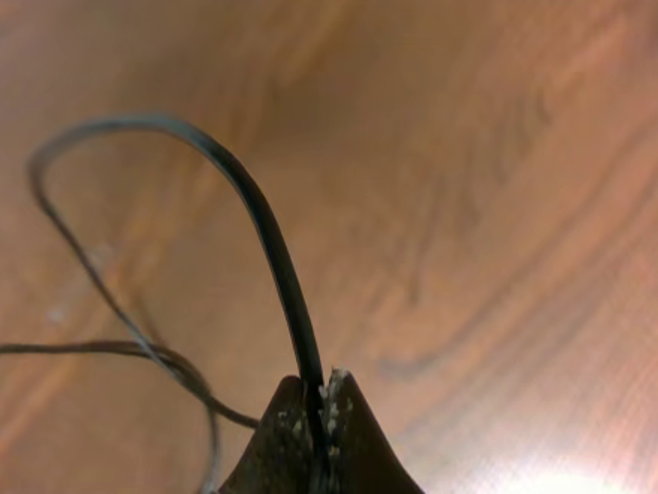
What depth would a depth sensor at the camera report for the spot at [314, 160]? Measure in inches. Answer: 14.8 inches
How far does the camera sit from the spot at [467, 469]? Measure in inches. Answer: 13.1 inches
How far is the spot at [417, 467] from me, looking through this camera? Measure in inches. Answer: 13.3 inches
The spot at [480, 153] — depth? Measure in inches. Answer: 14.2 inches
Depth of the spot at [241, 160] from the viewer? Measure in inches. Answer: 15.0 inches
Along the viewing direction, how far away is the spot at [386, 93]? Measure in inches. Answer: 14.8 inches
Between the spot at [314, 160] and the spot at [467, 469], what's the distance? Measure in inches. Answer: 9.6 inches
